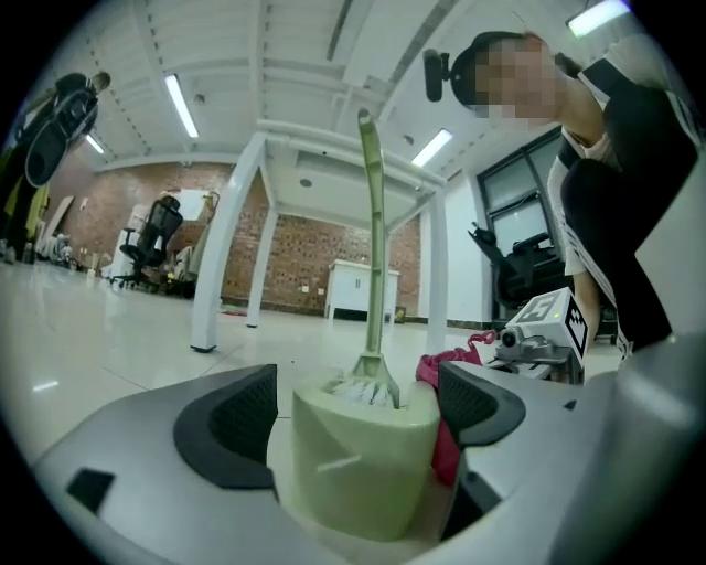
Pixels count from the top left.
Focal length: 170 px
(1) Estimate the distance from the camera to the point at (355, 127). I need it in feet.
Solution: 6.8 feet
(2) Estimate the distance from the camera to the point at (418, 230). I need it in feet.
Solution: 11.3 feet
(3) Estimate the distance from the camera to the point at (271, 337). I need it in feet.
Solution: 2.2 feet
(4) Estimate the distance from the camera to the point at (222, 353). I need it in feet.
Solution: 1.2 feet
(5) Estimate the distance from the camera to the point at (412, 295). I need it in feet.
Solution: 10.4 feet
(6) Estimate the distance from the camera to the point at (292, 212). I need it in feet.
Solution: 3.1 feet
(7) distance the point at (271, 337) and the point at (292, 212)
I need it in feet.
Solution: 2.4 feet
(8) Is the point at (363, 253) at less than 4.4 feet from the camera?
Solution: no
